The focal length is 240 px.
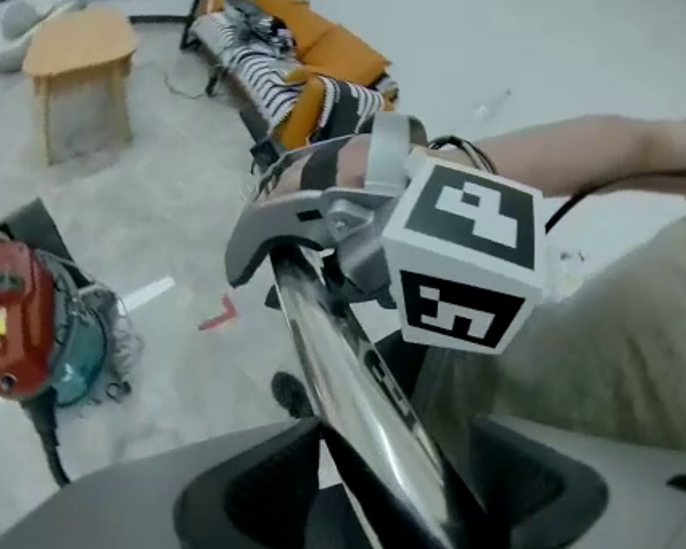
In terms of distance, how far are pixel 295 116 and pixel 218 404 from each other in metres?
1.297

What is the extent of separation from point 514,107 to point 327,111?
101.6 centimetres

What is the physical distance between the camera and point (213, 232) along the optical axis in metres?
1.028

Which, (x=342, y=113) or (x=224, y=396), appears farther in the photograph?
(x=342, y=113)

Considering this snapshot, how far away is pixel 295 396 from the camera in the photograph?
2.795ft

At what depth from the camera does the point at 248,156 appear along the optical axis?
134.5 cm

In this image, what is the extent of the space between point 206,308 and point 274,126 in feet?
3.153

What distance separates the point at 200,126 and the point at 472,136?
1580mm

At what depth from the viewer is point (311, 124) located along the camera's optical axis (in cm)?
121.0

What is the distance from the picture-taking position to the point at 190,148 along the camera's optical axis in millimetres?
1172

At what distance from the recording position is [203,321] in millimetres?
845

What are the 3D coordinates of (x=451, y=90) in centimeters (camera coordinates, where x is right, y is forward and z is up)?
(60.0, 122.4, 114.4)

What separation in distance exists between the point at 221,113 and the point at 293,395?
1.680 metres

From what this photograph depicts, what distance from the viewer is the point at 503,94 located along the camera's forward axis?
1039 millimetres

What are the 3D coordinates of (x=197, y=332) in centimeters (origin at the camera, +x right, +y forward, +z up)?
(-52.0, 81.4, -19.1)

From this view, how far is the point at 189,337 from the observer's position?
2.601 ft

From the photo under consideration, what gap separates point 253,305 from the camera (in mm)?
969

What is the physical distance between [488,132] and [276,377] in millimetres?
1665

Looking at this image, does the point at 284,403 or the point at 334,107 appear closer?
the point at 284,403

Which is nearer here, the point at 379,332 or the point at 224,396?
the point at 224,396

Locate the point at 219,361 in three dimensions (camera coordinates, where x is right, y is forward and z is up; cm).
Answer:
(-44.1, 80.4, -29.2)
